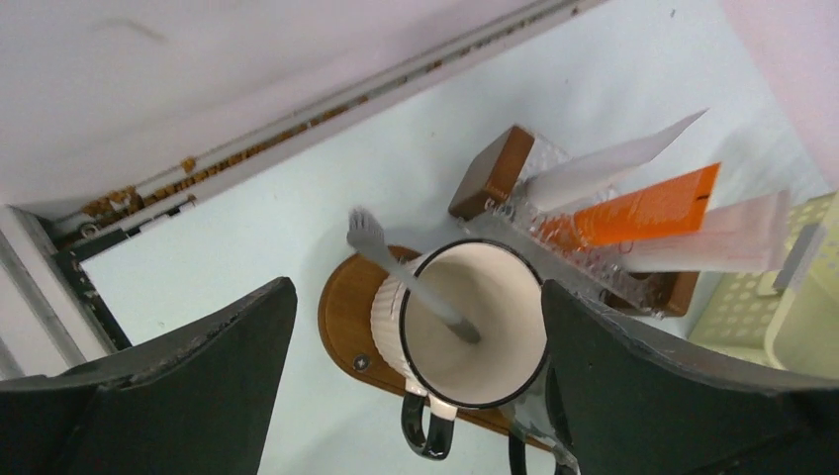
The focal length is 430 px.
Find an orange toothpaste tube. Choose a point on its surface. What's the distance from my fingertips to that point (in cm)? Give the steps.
Where the fingertips would meet: pixel (418, 292), depth: about 14.9 cm
Orange toothpaste tube: pixel (659, 212), depth: about 25.9 cm
Forward = object depth - fingertip depth = 25.9 - 14.9 = 11.0 cm
Right of the fingertips: about 14.7 cm
Down from the fingertips: about -3.5 cm
Total distance = sqrt(forward^2 + right^2 + down^2) = sqrt(11.0^2 + 14.7^2 + (-3.5)^2) = 18.7 cm
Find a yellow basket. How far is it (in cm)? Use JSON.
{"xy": [773, 329], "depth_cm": 34.2}
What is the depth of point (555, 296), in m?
0.135
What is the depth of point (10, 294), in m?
0.263
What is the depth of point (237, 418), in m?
0.103
